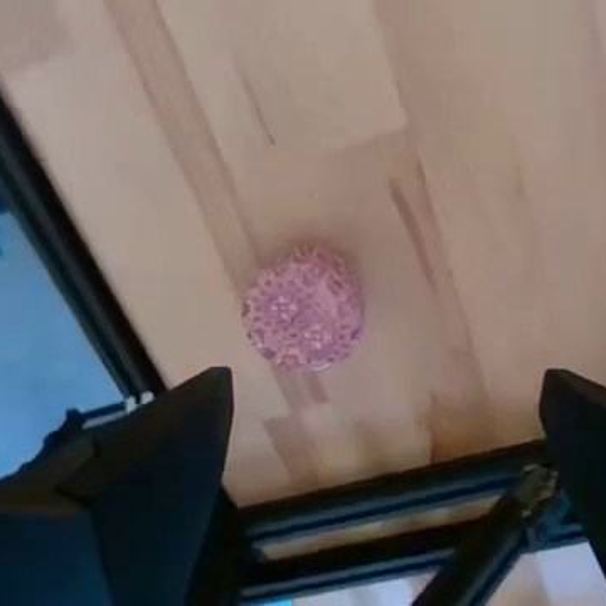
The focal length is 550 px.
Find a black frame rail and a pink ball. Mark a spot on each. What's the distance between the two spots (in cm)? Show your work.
Black frame rail: pixel (27, 201), depth ≈ 29.4 cm
Pink ball: pixel (303, 310), depth ≈ 27.3 cm
Gap across the image ≈ 16.2 cm
Depth gap = 29.4 - 27.3 = 2.1 cm
Total distance = √(gap across the image² + depth gap²) = √(16.2² + 2.1²) = 16.3 cm
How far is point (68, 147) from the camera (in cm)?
28.7
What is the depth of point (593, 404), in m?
0.088
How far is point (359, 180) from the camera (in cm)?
28.4
